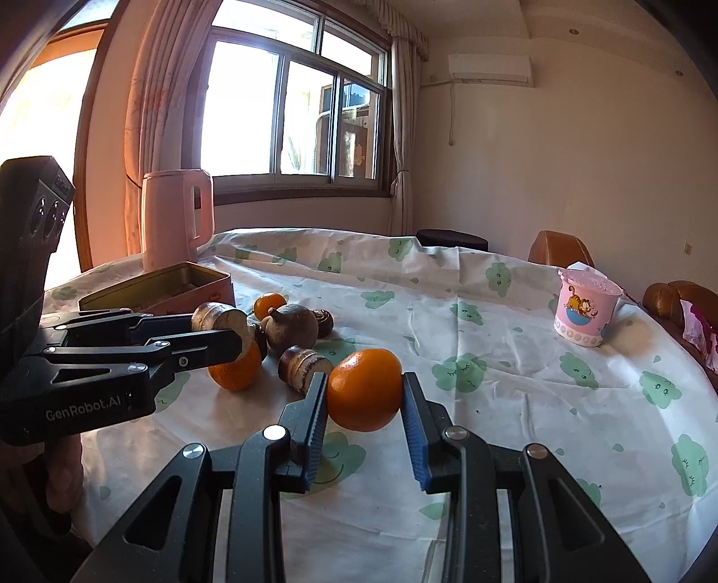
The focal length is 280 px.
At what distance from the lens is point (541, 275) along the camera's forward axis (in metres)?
0.389

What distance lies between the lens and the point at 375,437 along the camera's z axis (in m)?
0.167

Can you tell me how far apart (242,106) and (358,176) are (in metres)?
1.151

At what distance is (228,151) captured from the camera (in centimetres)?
118.4

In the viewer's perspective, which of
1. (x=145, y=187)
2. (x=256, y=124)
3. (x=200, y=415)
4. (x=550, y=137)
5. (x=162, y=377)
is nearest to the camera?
(x=162, y=377)

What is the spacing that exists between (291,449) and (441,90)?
2946 millimetres

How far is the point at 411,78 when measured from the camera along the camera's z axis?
1804mm

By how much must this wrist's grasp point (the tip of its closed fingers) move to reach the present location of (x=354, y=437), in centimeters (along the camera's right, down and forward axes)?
(-0.6, 4.8, 3.7)

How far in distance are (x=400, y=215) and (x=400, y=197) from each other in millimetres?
158

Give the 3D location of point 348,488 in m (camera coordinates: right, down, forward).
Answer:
(-0.008, 0.100, 0.130)

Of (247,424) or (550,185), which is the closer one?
(247,424)

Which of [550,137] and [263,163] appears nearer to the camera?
[263,163]

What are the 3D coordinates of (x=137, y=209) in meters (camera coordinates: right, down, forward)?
(-0.896, -0.398, 0.770)

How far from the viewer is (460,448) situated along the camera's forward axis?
0.069m

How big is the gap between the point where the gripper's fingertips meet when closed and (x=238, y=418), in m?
0.106

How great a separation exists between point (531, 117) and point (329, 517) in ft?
8.909

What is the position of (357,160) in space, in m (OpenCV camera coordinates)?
(-0.034, -1.216, 2.021)

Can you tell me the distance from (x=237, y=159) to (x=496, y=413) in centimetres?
161.1

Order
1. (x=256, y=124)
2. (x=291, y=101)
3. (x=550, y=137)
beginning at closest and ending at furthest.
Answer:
(x=256, y=124) → (x=291, y=101) → (x=550, y=137)

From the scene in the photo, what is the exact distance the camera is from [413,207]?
2.517 meters

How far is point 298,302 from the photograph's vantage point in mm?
343

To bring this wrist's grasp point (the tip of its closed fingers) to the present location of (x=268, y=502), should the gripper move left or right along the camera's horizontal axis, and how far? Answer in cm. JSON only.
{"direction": "left", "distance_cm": 2.3}

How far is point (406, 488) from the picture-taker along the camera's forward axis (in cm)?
13.0

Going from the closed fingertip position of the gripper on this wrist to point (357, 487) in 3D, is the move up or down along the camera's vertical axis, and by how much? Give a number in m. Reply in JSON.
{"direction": "down", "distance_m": 0.063}

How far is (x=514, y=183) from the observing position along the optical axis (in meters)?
1.912

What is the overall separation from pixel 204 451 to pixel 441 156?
8.906 feet

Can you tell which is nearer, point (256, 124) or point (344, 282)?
point (344, 282)
